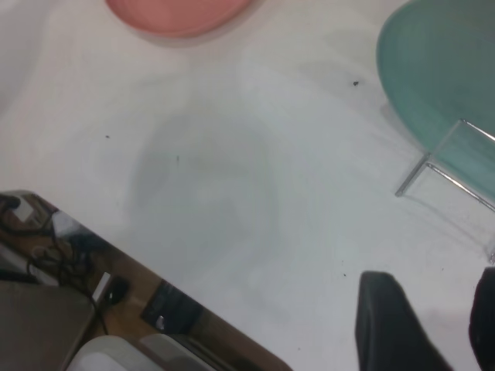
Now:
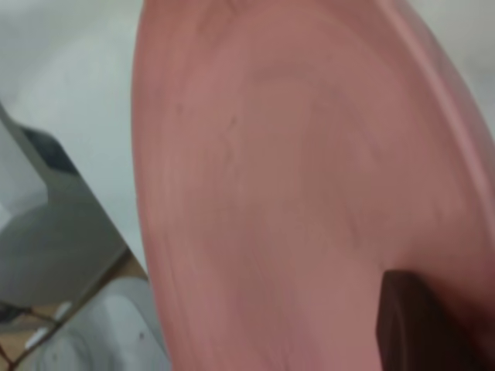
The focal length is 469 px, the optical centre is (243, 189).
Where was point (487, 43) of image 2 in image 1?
[298, 53]
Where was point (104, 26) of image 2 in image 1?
[50, 106]
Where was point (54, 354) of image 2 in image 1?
out of view
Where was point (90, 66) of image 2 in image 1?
[45, 136]
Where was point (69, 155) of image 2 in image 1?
[45, 200]
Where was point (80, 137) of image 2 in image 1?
[51, 185]
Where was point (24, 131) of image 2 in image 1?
out of view
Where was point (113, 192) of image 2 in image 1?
[87, 212]
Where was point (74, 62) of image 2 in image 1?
[32, 136]
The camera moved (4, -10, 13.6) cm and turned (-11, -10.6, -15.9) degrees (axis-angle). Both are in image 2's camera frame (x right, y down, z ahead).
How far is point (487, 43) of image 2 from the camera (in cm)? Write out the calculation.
Same point in image 1: (298, 53)
Lens distortion: small
Without the rotation = (298, 53) rotated by (11, 10.6, 15.9) degrees = (450, -24)
Shift in y = -24 - 43 = -67 px
Pixels from centre = -24 - 189 = -213 px
Depth = (focal length × move down - pixels from centre × move ahead) / shift = (469 × (-10) - (-213) × 13.6) / (-67) = (-4690 - (-2896.8)) / (-67) = -1793.2 / (-67) = 26.8 cm
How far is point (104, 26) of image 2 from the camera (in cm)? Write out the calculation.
Same point in image 1: (50, 106)
Lens distortion: small
Without the rotation = (50, 106) rotated by (11, 10.6, 15.9) degrees = (178, -23)
Shift in x = 178 - 104 = 74 px
Pixels from centre = 178 - 243 = -65 px
Depth = (focal length × move right - pixels from centre × move ahead) / shift = (469 × 4 - (-65) × 13.6) / 74 = (1876 - (-884)) / 74 = 2760 / 74 = 37.3 cm
